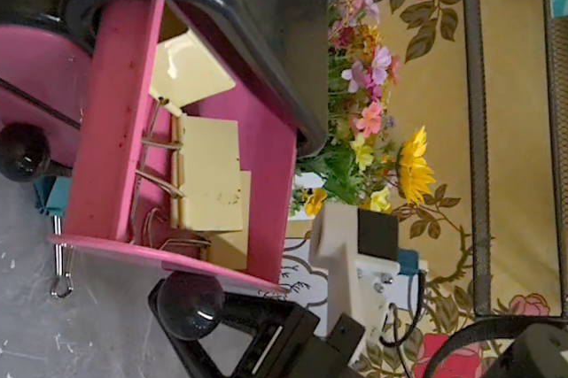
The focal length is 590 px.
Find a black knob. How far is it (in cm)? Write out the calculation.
Pixel: (191, 293)
Endpoints: (183, 339), (194, 272)
Apparent size = sqrt((194 - 183)**2 + (339 - 272)**2) = 68 px
Real size ~ 3.0 cm
Distance = focal length * real size / apparent size = 590 * 3.0 / 68 = 26.0 cm
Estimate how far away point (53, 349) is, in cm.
39.5
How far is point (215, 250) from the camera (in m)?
0.293
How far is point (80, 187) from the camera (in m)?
0.199
